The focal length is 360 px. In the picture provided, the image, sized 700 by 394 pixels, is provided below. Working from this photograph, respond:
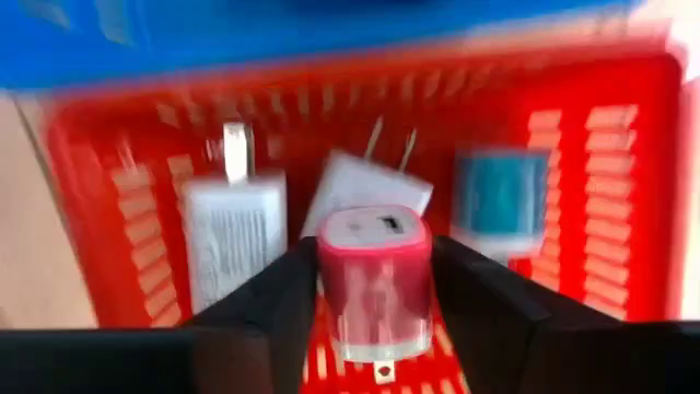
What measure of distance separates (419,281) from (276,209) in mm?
46

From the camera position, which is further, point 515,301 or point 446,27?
point 446,27

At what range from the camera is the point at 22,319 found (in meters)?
0.14

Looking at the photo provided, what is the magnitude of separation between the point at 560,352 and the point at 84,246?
97 millimetres

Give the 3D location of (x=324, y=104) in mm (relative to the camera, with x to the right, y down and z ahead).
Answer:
(-7, -28, 111)

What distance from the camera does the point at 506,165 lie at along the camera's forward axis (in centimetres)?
11.7

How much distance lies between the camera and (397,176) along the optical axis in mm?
118

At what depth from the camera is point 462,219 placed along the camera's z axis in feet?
0.42

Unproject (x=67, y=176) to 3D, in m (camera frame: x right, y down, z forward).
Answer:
(-0.062, -0.004, 0.078)

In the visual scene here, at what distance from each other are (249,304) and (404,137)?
9.0 centimetres

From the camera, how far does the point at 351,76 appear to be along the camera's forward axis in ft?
0.29

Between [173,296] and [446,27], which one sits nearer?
[446,27]

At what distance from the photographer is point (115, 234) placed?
8.9cm

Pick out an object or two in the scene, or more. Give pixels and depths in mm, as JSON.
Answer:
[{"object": "pink plastic charger block", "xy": [372, 275], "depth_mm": 90}, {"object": "red perforated bin", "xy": [629, 164], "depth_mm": 104}]

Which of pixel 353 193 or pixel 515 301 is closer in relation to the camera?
pixel 515 301

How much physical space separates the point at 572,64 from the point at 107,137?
0.12 metres

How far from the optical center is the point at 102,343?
3.5cm

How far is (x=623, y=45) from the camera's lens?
0.295 ft
